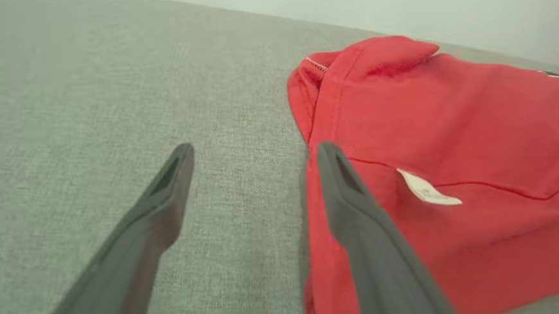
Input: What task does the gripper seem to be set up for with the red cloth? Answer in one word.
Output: Folding
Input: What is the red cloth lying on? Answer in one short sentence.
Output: The red cloth is lying on a greyish, woven-looking surface.
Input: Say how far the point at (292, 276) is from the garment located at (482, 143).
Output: around 182 mm
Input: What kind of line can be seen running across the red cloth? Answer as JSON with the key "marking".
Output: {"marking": "stitched seam"}
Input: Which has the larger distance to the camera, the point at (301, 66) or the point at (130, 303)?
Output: the point at (301, 66)
